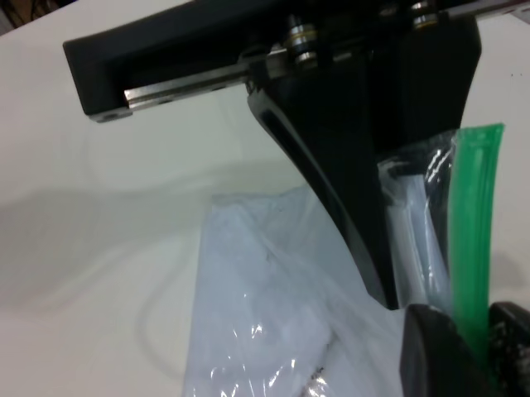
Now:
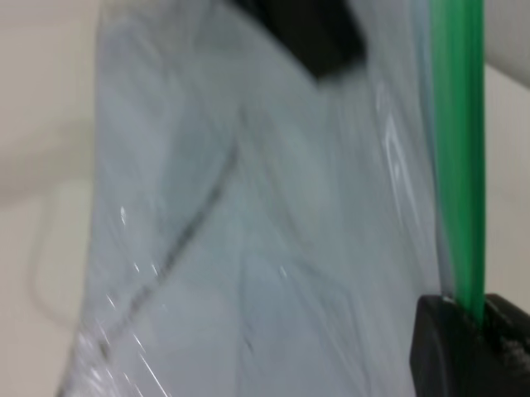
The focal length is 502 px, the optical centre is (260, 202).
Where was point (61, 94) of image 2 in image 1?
[211, 120]
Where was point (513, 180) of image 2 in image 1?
out of view
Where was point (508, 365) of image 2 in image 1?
on the gripper
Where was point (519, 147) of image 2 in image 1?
out of view
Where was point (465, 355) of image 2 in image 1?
on the gripper
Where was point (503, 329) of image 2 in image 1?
on the gripper
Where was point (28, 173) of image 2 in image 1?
[178, 188]
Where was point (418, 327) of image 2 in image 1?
on the gripper
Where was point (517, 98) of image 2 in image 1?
out of view
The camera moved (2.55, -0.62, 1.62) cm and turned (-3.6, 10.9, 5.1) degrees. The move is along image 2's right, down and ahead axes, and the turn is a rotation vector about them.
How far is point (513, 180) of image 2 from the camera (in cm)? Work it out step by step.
In image 1: out of view, so can't triangulate
Depth ≈ 30.9 cm
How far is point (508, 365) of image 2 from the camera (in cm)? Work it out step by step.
In image 1: it moves with the camera, so can't triangulate
Depth ≈ 11.1 cm
